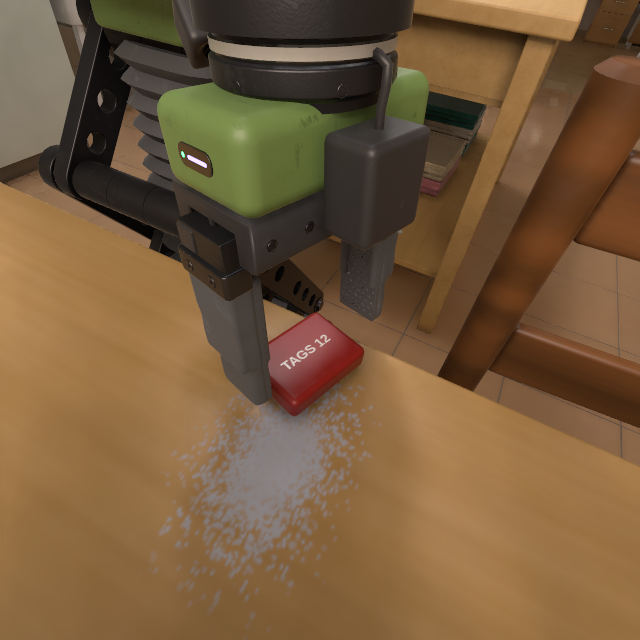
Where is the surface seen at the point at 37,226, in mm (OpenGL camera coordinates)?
(-230, 76, -319)

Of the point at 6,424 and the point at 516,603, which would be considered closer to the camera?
the point at 516,603

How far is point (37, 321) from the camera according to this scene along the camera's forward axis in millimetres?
252

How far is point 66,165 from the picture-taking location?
0.43m

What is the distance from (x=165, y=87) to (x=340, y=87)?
0.37 meters

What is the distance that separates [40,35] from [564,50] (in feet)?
17.97

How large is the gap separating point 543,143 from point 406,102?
3.02 meters

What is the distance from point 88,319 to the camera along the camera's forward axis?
256 millimetres

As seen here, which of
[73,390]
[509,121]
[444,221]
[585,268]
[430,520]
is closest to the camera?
[430,520]

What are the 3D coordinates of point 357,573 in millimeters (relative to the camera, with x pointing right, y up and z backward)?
(16, -110, -170)

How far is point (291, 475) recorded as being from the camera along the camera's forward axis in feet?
0.65

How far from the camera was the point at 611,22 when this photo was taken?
485.3cm

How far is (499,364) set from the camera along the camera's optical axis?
1.039 ft

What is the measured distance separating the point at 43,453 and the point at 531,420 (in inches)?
10.40

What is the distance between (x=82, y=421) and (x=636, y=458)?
1.34 m

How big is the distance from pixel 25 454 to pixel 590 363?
0.35m

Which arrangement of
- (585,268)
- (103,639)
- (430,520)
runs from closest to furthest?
(103,639) → (430,520) → (585,268)

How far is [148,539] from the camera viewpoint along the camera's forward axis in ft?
0.57

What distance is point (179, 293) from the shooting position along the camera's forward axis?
0.916ft

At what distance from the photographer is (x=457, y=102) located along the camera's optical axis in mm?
1755

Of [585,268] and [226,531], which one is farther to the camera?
[585,268]

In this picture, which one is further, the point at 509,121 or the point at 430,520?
the point at 509,121

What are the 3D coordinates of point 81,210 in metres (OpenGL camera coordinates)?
(-1.004, 0.461, -1.648)
